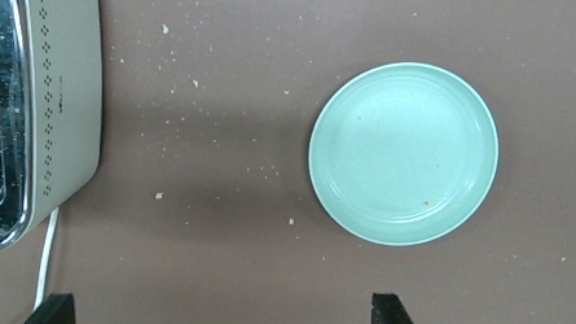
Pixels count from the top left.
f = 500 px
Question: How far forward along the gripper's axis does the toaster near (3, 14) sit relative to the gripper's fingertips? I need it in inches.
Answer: 7.9

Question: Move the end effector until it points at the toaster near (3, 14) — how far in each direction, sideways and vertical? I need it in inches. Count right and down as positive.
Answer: (-6.7, -4.6)

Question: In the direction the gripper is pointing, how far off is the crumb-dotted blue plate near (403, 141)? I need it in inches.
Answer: 15.0

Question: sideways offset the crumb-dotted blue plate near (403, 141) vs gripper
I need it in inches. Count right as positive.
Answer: +6.6

